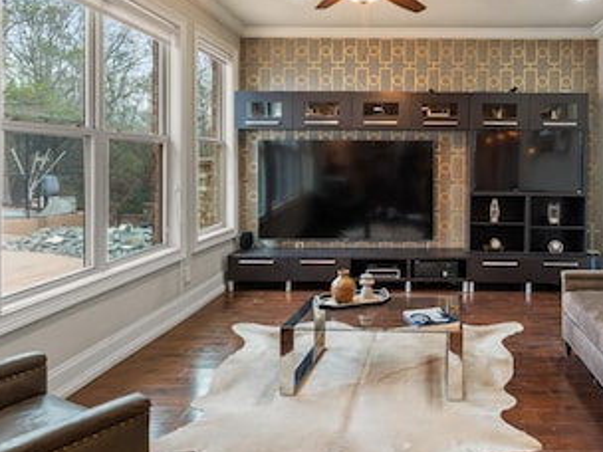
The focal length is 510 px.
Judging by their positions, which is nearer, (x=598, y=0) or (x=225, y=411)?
(x=225, y=411)

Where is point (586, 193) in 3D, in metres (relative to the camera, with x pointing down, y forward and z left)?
(-0.31, 4.65, -2.82)

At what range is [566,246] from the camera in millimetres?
4843

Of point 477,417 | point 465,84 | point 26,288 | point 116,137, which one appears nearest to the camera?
point 477,417

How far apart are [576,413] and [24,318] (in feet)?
9.15

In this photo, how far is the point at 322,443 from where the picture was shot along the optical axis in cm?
248

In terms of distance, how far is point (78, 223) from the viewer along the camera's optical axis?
356 centimetres

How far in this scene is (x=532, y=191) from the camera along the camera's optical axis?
4777mm

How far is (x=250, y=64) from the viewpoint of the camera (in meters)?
5.62

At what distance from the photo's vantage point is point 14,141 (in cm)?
305

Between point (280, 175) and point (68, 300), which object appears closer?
point (68, 300)

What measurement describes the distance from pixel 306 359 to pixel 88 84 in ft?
7.19

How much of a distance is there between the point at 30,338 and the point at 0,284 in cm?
34

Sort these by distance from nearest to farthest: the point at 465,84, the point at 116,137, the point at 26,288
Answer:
1. the point at 26,288
2. the point at 116,137
3. the point at 465,84

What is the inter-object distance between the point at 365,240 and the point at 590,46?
3157 millimetres

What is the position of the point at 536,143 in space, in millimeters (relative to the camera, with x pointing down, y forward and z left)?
(-811, 4719, -2341)

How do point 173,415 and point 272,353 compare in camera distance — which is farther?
point 272,353

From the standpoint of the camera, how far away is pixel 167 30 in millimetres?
4202

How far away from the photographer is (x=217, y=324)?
14.4 ft

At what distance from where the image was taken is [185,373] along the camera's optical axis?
3457 millimetres

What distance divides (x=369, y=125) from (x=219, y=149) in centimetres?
155

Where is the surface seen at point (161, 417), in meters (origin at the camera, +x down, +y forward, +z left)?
(0.92, 2.93, 0.65)

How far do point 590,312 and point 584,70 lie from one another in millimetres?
3312
